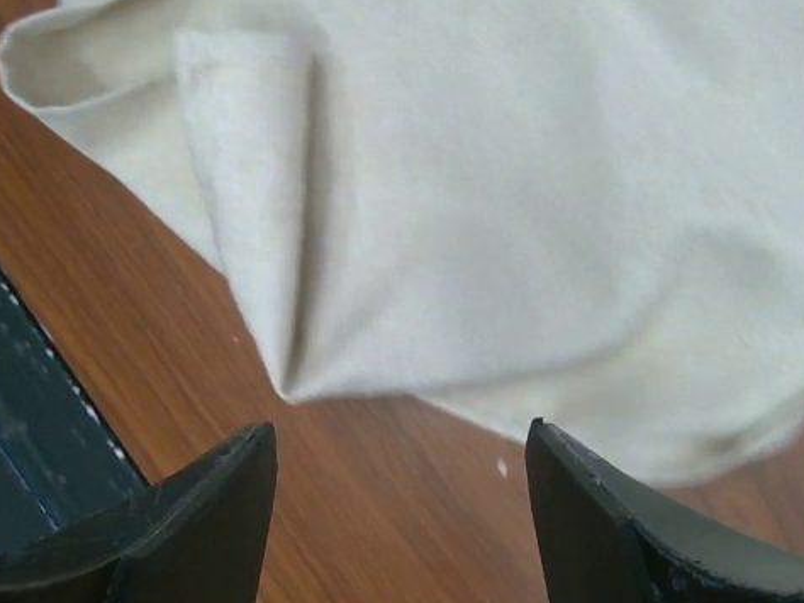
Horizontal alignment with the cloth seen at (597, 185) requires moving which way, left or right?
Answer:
right
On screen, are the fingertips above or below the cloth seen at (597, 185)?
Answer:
below
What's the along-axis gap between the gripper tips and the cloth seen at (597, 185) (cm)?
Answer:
12 centimeters
